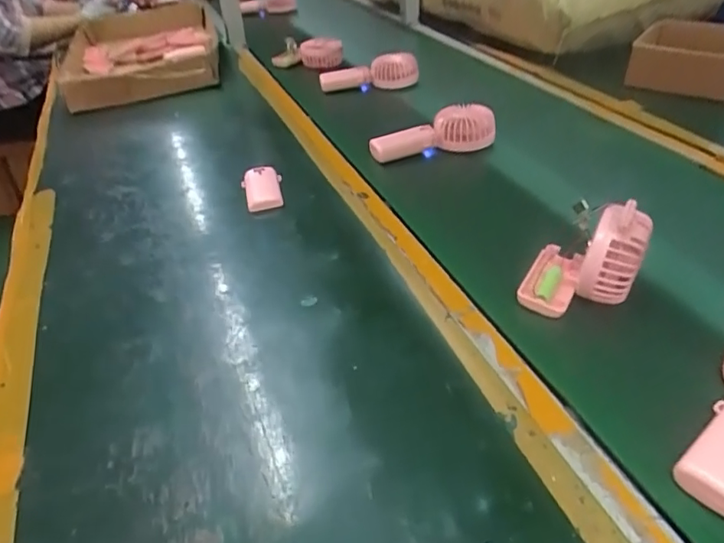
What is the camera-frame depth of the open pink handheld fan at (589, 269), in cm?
49.8
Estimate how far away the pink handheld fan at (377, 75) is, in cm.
97.5
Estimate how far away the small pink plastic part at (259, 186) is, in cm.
68.6
